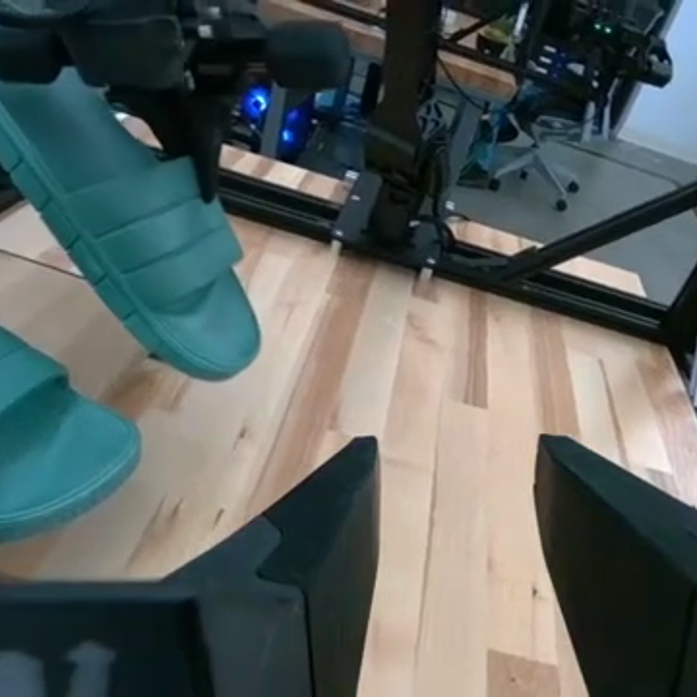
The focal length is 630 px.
<question>how far should the hand go to the side and up or down to be in front of the carried teal slide @ x=113, y=194
(Unit: inches) Return JSON. Count left and up as positive.</question>
<answer>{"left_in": 6.7, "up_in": 0.9}</answer>
<question>23 inches forward along the gripper axis — would that still leave it short of the carried teal slide @ x=113, y=194? Return JSON.</question>
<answer>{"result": false}</answer>
